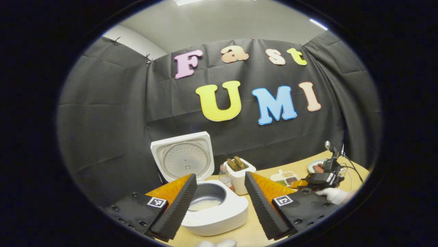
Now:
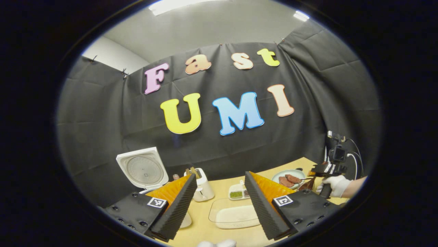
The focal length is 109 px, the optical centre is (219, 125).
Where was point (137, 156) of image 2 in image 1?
[182, 143]
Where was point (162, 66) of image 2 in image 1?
[194, 52]
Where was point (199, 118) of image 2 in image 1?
[239, 106]
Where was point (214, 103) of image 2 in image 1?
[253, 92]
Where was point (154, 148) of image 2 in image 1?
[205, 133]
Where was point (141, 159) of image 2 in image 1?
[186, 146]
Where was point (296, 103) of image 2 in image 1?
[322, 100]
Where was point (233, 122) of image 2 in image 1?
[271, 112]
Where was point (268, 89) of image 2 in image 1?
[299, 85]
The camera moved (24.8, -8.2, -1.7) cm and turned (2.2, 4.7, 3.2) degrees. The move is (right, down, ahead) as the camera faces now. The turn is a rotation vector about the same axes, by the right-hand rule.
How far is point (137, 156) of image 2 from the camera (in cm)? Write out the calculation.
In image 1: (182, 143)
Lens distortion: too large to triangulate
Depth by eye ≈ 44.2 cm
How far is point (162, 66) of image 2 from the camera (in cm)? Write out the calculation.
In image 1: (194, 52)
Lens distortion: too large to triangulate
Depth by eye ≈ 93.0 cm
